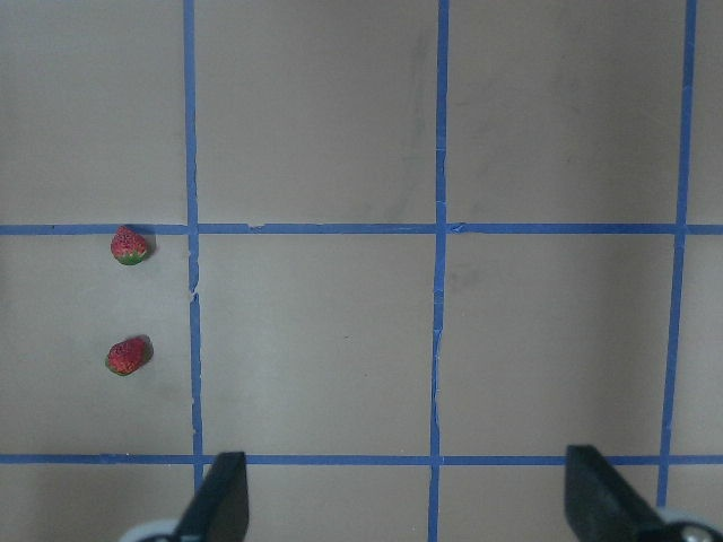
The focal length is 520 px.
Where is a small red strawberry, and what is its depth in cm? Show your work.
Location: (129, 247)
Edges: (115, 233), (141, 260)
Size in the image = √((141 − 115)² + (260 − 233)²) = 37 px
True size ≈ 3.5 cm
Distance = focal length × true size ÷ size in the image = 520 × 3.5 ÷ 37 = 49.2 cm
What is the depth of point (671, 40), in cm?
49.8
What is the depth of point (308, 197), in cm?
51.3
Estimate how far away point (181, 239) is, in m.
0.517
